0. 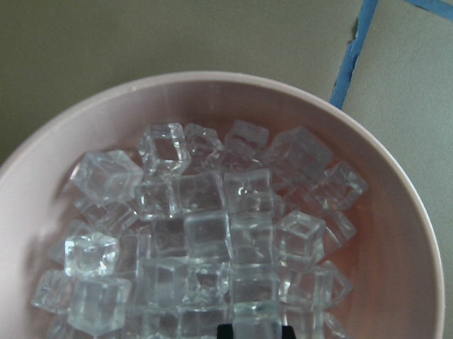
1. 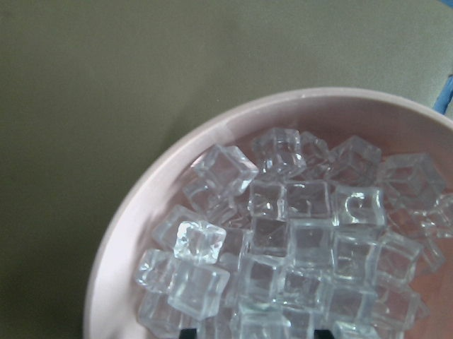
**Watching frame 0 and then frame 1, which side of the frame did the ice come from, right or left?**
left

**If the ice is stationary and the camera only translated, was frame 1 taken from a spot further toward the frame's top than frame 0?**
yes

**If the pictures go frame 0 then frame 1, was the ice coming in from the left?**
yes

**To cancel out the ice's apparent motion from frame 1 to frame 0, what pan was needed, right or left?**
left

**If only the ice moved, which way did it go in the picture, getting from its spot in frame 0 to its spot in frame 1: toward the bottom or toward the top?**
toward the bottom

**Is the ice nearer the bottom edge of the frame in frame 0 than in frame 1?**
no

